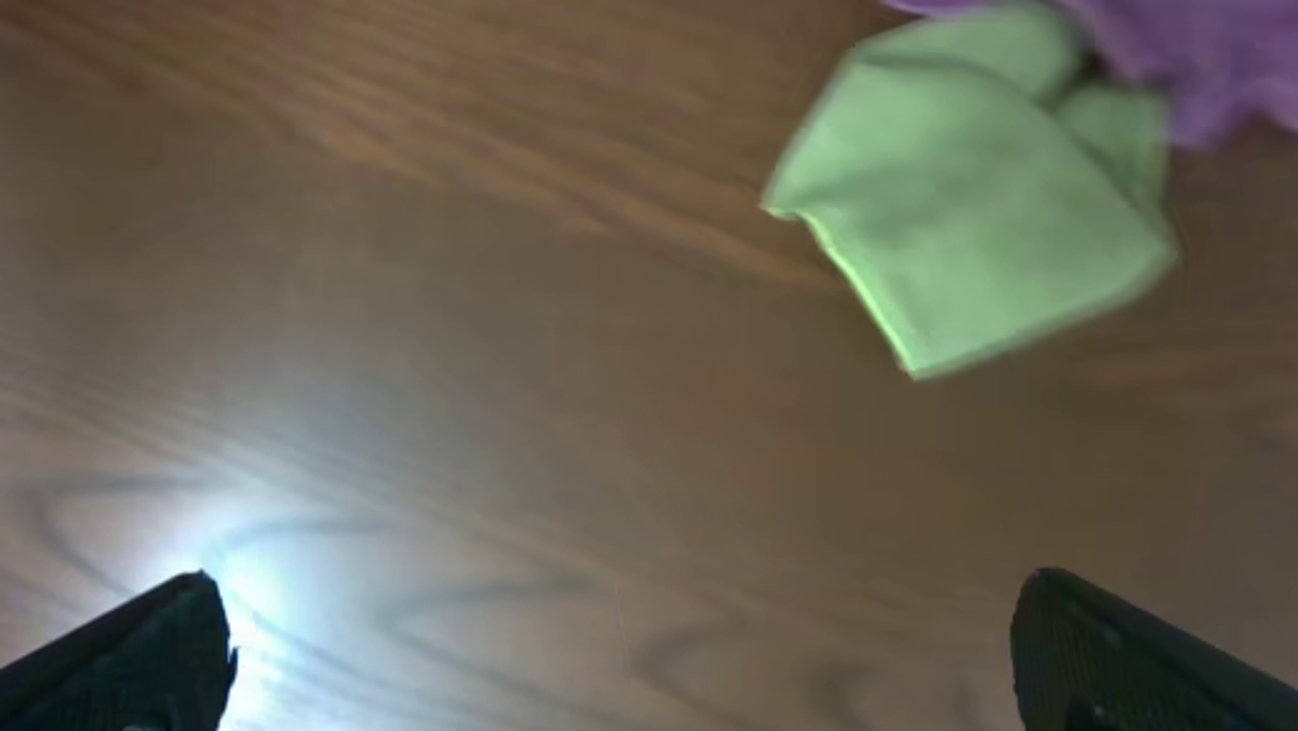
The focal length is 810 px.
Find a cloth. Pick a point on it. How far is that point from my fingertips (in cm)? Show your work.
Where the fingertips would meet: at (606, 632), depth ≈ 9.5 cm
Cloth: at (969, 176), depth ≈ 40.6 cm
Forward = object depth − fingertip depth = 40.6 − 9.5 = 31.1 cm
Right of the fingertips ≈ 18.1 cm
Down from the fingertips ≈ -11.4 cm
Distance = √(forward² + right² + down²) = √(31.1² + 18.1² + (-11.4)²) = 37.7 cm
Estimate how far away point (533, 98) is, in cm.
43.9
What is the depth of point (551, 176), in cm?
43.8
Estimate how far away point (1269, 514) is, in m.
0.451
